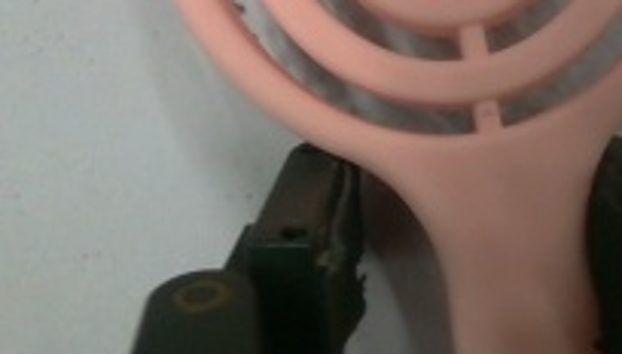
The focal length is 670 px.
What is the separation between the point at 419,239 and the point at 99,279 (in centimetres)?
5.2

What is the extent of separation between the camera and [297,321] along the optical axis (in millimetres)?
72

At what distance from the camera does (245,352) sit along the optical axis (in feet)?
0.201

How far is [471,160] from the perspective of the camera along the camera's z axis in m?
0.077

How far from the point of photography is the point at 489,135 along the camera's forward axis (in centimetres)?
7.6

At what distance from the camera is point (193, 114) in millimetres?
111

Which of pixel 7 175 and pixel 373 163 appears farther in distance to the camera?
pixel 7 175

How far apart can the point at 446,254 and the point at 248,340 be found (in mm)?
27

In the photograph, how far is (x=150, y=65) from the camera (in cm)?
11.1

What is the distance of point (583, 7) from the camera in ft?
0.238

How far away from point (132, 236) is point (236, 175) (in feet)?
0.063

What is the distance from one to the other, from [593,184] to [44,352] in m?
0.088

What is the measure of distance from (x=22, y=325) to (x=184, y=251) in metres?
0.028

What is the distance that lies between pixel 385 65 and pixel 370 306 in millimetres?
48

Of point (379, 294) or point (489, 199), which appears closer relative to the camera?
point (489, 199)

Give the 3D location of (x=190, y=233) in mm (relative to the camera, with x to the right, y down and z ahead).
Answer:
(-19, 9, 111)

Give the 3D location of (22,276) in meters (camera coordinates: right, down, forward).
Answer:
(-0.045, 0.016, 0.113)

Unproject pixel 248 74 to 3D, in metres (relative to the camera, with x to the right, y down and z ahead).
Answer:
(-0.007, -0.012, 0.078)

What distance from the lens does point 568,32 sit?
7.3 cm

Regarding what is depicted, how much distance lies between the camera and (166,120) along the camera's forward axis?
0.111 meters

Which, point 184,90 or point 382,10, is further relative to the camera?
point 184,90
